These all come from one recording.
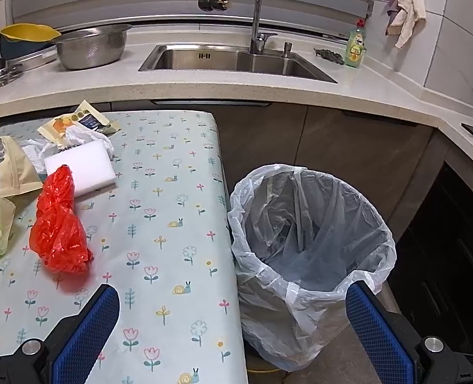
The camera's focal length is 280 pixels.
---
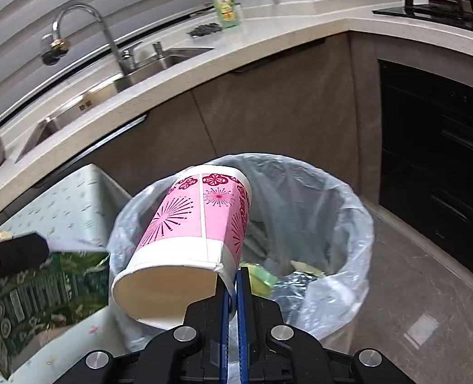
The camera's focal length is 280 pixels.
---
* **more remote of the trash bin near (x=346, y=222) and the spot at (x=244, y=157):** The spot at (x=244, y=157).
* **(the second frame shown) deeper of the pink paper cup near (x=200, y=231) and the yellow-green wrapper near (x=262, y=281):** The yellow-green wrapper.
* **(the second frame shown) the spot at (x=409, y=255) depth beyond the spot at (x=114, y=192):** 39 cm.
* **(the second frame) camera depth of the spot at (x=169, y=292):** 13 cm.
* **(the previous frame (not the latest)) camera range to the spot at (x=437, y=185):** 81 cm.
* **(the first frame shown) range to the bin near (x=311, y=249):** 56 cm.
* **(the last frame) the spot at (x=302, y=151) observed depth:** 83 cm.
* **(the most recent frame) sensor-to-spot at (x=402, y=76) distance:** 63 cm.
